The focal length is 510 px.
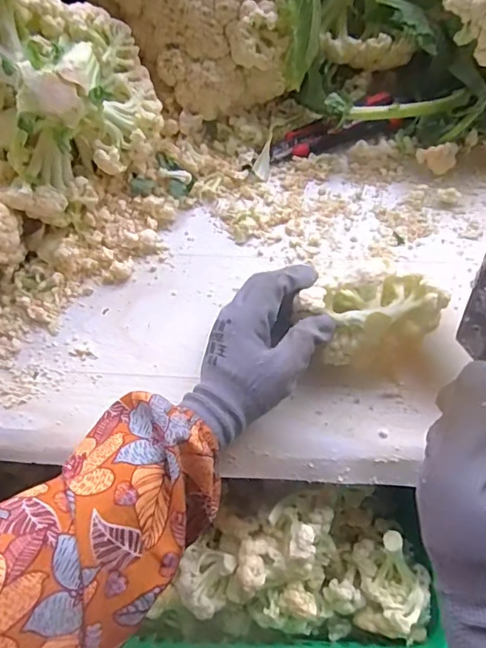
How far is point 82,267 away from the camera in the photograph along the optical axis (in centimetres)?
49.6

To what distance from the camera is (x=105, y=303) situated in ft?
1.616

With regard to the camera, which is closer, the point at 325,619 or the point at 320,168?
the point at 325,619

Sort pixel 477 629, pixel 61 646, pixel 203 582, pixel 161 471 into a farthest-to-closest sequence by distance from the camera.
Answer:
pixel 203 582 → pixel 161 471 → pixel 61 646 → pixel 477 629

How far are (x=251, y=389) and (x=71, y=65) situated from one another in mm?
298

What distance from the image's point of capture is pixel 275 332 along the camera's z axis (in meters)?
0.413

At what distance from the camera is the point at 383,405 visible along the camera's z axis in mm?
432

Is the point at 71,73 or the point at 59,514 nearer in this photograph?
the point at 59,514

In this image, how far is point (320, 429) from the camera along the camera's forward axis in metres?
0.431

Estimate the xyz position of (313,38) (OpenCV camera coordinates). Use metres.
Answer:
(0.069, -0.280, 0.488)

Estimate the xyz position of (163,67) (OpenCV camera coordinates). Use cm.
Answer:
(-8.2, -26.5, 51.3)

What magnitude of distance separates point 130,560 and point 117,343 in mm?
203

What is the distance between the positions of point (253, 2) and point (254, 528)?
1.608 feet

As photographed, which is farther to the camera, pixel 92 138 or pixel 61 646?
pixel 92 138

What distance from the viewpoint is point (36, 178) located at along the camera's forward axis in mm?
469

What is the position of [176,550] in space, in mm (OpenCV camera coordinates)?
(-45, 152, 346)

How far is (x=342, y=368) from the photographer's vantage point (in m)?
0.444

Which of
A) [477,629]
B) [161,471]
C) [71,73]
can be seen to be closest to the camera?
[477,629]

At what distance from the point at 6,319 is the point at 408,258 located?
39.0cm

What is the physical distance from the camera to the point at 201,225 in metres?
0.517

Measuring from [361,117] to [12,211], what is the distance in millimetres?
350

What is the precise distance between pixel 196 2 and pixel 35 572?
0.490 m

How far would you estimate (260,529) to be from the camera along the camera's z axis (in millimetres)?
467
